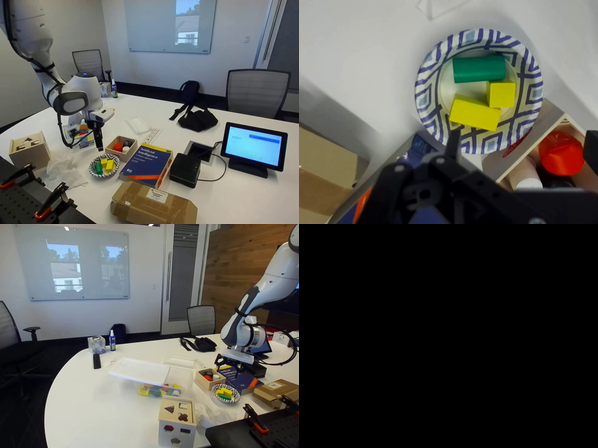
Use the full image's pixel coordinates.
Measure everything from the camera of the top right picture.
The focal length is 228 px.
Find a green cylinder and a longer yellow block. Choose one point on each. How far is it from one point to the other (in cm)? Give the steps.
Green cylinder: pixel (479, 69), depth ~ 26.2 cm
Longer yellow block: pixel (475, 114), depth ~ 28.4 cm
Offset across the image ~ 5.2 cm
Depth offset = 28.4 - 26.2 = 2.2 cm
Straight-line distance = sqrt(offset across the image**2 + depth offset**2) = sqrt(5.2**2 + 2.2**2) = 5.6 cm
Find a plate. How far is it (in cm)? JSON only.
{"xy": [424, 96], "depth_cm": 24.8}
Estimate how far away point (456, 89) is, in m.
0.291
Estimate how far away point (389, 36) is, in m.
0.268
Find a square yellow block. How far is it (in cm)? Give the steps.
Position in the image: (502, 94)
Edge pixels: (486, 93), (515, 93)
Apparent span = 515 - 486 = 29 px
Physical span ~ 3.5 cm
Distance from the camera = focal length * physical span / apparent span = 228 * 3.5 / 29 = 27.5 cm
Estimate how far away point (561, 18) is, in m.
0.285
